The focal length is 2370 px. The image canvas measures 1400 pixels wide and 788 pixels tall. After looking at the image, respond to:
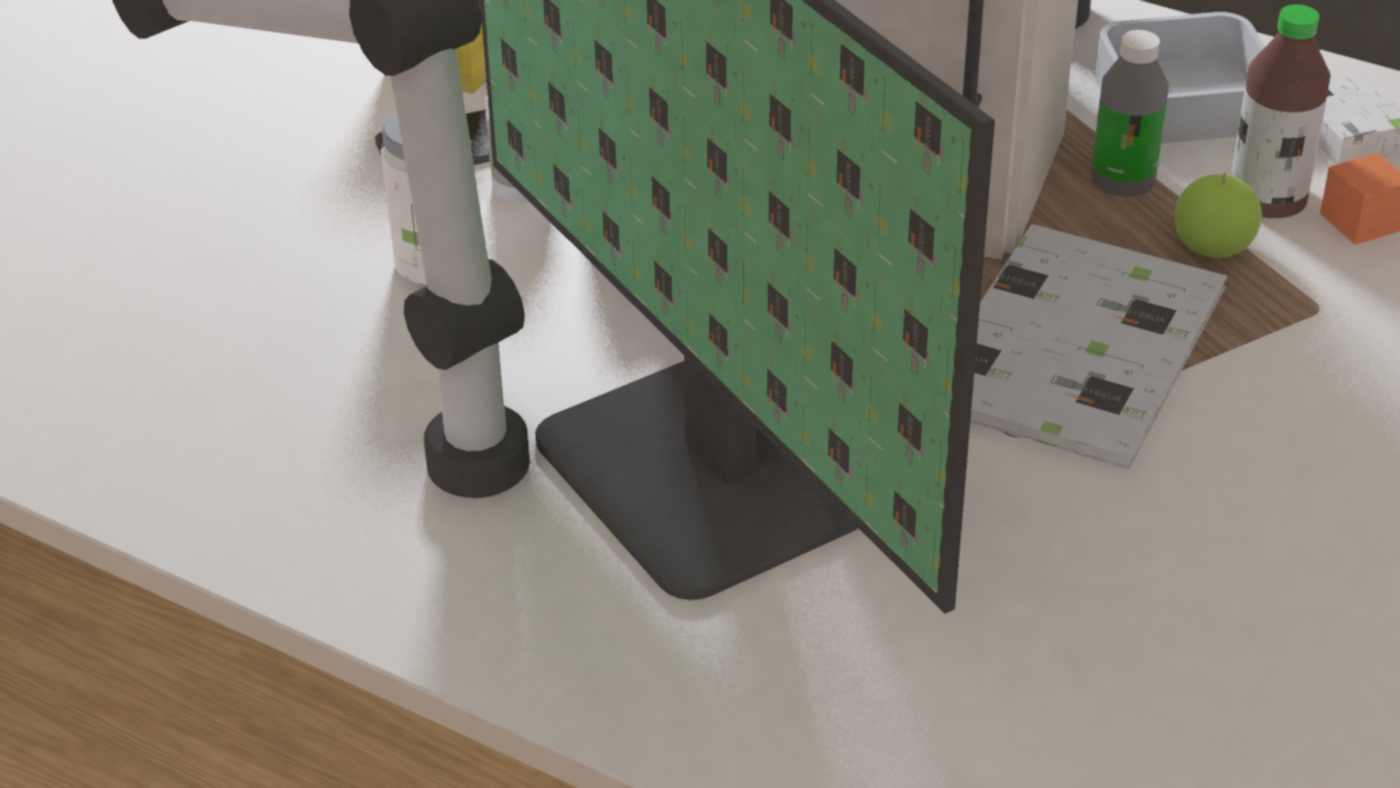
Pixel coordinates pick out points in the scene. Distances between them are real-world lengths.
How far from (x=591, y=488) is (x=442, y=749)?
2.568ft

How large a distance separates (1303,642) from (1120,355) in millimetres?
301

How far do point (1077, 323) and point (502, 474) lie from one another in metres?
0.47

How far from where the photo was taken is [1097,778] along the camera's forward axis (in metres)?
1.49

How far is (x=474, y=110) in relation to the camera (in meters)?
2.09

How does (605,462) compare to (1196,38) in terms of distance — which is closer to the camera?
(605,462)

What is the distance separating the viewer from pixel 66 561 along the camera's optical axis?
8.558 ft

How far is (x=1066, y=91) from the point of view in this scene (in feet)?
6.59

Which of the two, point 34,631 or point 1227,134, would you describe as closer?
point 1227,134

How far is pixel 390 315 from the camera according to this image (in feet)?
6.11

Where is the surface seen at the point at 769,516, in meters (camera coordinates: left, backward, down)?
(-0.049, -1.664, 0.086)

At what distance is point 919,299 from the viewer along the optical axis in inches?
52.89

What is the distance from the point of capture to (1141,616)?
1599mm

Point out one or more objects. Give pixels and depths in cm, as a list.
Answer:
- bottle (1130, 119): 192.4 cm

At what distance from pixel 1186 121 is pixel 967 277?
31.39 inches

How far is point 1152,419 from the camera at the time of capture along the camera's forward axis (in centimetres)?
175.0

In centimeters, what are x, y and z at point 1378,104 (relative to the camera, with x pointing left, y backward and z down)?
(-58.0, -202.7, -24.8)

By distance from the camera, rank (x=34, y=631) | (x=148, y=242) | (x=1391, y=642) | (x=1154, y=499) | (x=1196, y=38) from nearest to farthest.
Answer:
(x=1391, y=642)
(x=1154, y=499)
(x=148, y=242)
(x=1196, y=38)
(x=34, y=631)
